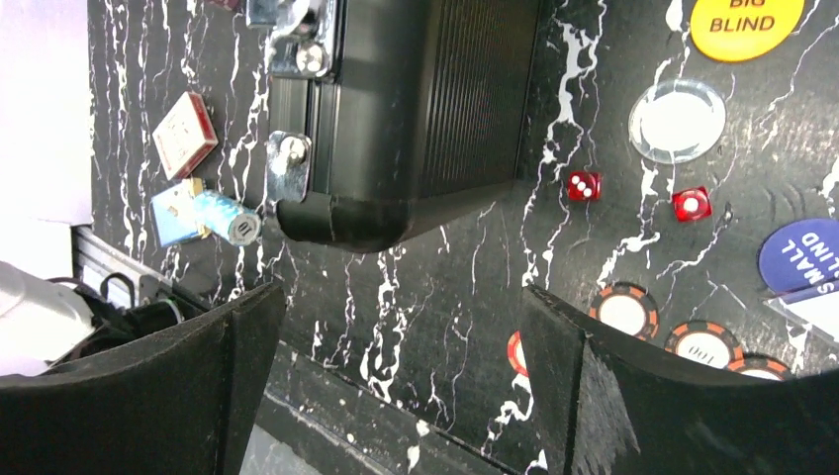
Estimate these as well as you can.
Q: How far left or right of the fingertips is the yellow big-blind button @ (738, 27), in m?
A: It's 0.183 m right.
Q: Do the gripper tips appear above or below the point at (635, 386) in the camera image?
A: The gripper tips appear above the point at (635, 386) in the camera image.
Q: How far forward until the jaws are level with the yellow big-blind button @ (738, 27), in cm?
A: 15.3 cm or so.
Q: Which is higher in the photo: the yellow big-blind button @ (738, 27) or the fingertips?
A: In the photo, the yellow big-blind button @ (738, 27) appears higher than the fingertips.
